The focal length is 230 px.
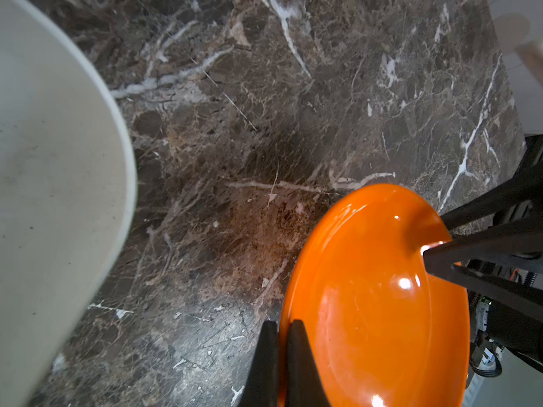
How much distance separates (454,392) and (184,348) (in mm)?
176

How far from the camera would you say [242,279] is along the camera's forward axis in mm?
171

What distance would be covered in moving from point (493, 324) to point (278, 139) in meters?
0.36

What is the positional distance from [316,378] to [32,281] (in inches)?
5.82

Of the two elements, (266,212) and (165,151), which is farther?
(266,212)

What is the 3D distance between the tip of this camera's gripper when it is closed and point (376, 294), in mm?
78

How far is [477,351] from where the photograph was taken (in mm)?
293

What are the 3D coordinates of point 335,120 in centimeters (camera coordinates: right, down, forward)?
(5.6, -6.7, 19.7)

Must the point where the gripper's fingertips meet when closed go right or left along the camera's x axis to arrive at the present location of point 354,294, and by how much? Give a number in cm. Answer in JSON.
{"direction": "right", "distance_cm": 4.6}

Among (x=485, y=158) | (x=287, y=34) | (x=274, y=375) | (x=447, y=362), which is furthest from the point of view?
(x=485, y=158)

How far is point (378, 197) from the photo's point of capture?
12.5 centimetres

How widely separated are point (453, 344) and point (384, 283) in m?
0.06

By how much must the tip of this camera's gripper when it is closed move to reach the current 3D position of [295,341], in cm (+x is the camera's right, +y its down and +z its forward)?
(0.5, -0.6, -1.5)

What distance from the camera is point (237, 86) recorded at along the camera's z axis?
0.530ft

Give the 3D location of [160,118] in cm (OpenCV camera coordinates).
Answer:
(-6.8, -4.9, 14.4)

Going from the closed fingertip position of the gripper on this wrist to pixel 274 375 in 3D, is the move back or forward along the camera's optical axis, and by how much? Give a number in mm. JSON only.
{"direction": "back", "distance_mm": 28}

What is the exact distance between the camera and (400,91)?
8.92 inches

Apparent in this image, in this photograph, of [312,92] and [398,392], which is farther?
[312,92]

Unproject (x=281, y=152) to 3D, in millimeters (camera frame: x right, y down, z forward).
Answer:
(8, -37, 178)

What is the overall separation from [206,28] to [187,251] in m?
0.14

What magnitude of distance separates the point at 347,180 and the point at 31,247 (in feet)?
0.70

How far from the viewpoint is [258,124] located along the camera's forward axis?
169 millimetres

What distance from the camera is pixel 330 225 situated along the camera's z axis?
11.0cm

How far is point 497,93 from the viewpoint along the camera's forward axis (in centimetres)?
30.4

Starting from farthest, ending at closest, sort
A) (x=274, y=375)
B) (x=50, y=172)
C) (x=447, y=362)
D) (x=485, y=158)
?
(x=485, y=158)
(x=447, y=362)
(x=50, y=172)
(x=274, y=375)

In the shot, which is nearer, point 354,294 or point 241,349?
point 354,294

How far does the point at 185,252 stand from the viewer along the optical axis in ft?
0.51
